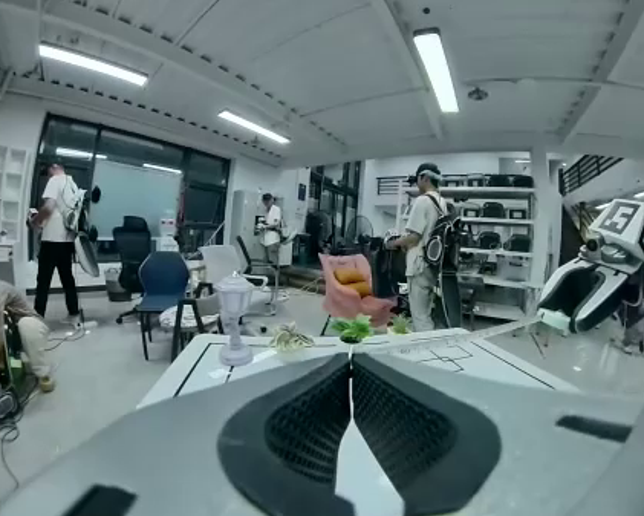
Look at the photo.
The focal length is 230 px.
Question: What's the distance from my viewpoint to the spot at pixel (470,239) (feet)? Round it.
Answer: 10 ft

Question: Now find how far the spot at pixel (251,88) is from the spot at pixel (159,339). Report lengths in feet. Round it.
Answer: 10 ft

Question: How far is the spot at pixel (251,88) from where the picture was taken (feet)? Round it.
Answer: 8 ft

Question: For the log: distance between the spot at pixel (470,239) and the spot at pixel (513,305) (feet)? Round it.
Answer: 5 ft

Question: Q: distance between the spot at pixel (155,103) and the spot at pixel (450,115) (feet)? Round it.
Answer: 15 ft

Question: What's the camera depth reading for the spot at pixel (155,103) (feet)? Round it.
Answer: 9 ft

Question: I want the one farther from the camera, the spot at pixel (513,305) or the spot at pixel (159,339).
Answer: the spot at pixel (513,305)

